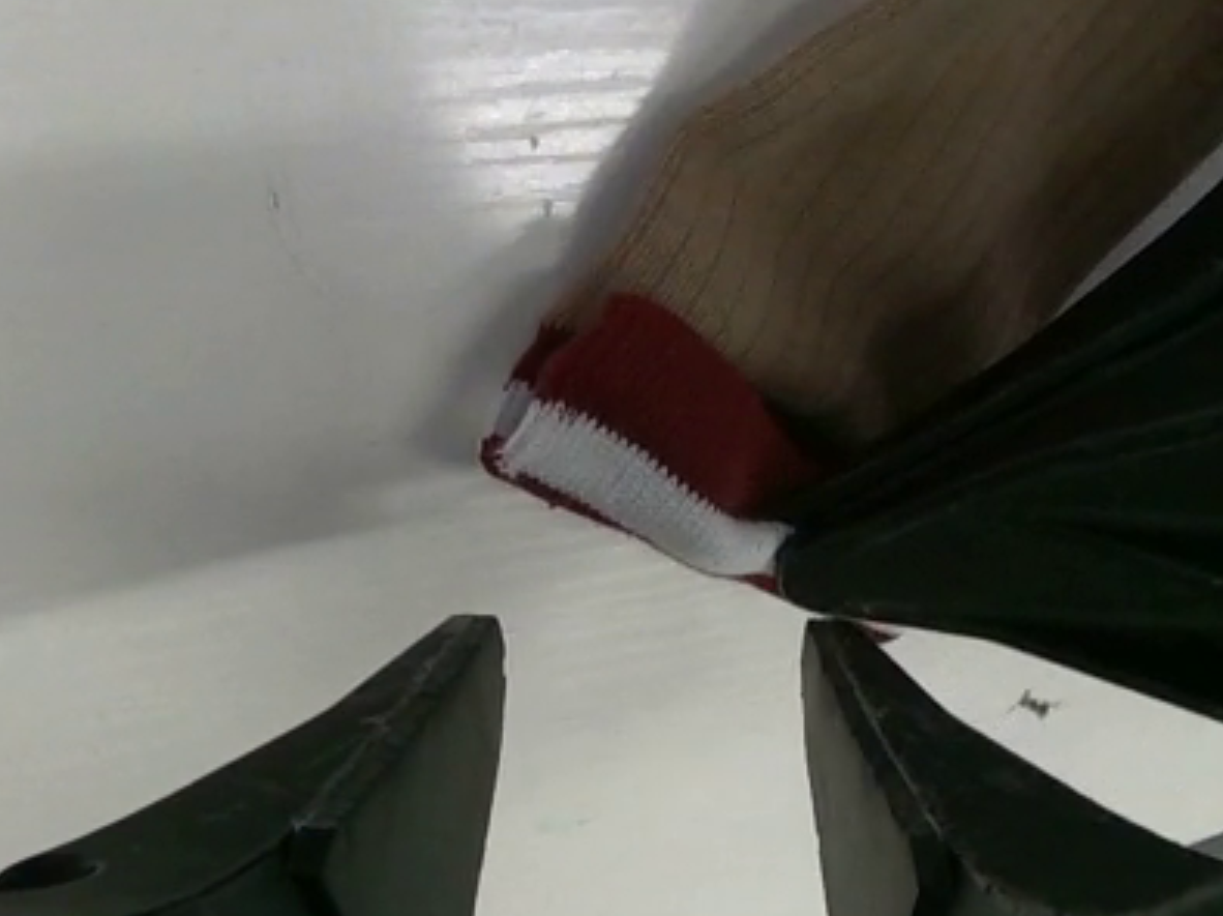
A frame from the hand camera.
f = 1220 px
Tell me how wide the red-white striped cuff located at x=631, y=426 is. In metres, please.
Just about 0.028 metres.
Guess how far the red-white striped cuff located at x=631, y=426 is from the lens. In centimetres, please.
Around 16.2 centimetres.
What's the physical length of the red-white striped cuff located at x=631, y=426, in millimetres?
Probably 43 millimetres.
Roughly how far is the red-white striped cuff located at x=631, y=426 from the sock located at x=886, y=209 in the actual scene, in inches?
Roughly 1.9 inches.
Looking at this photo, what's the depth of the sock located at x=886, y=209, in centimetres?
Looks like 17.1 centimetres.
